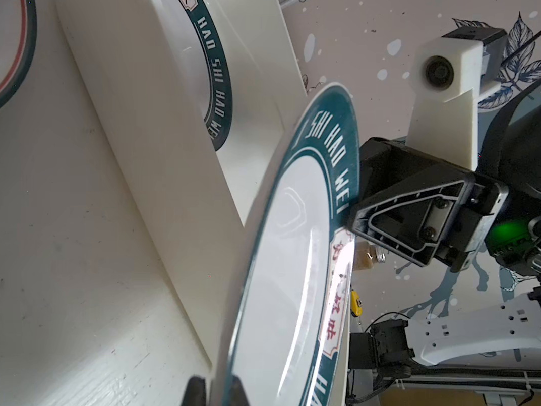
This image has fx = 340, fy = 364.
Input: does the point at (x=447, y=142) sit further than 0.5m away from the lens
A. No
B. Yes
Output: A
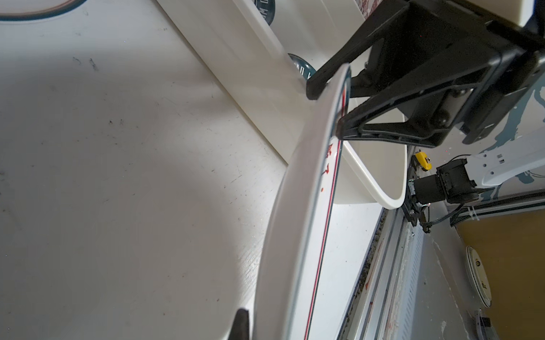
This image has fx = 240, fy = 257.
Input: does the point at (x=41, y=282) sit further than 0.3m away from the lens
A. Yes
B. No
Output: B
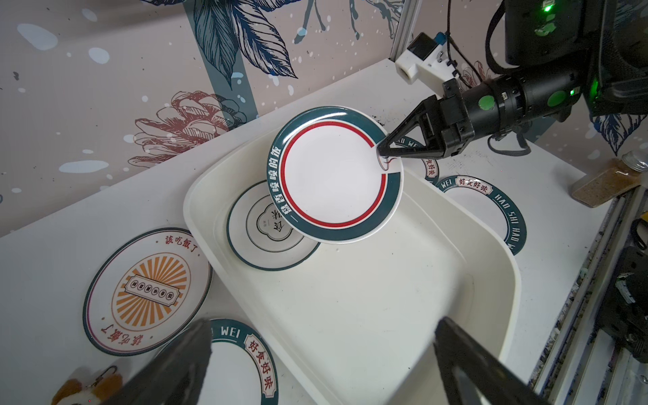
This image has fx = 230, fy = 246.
Input: does the point at (x=302, y=260) sit further than 0.3m away from the lens
A. Yes
B. No
Output: A
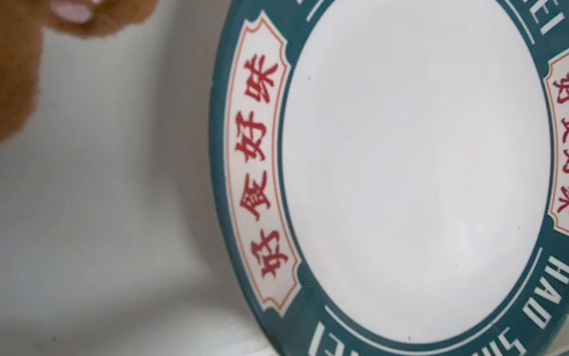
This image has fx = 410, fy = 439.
Input: does the point at (x=240, y=161) sit further than 0.06m away from the lens
A. Yes
B. No
Output: A
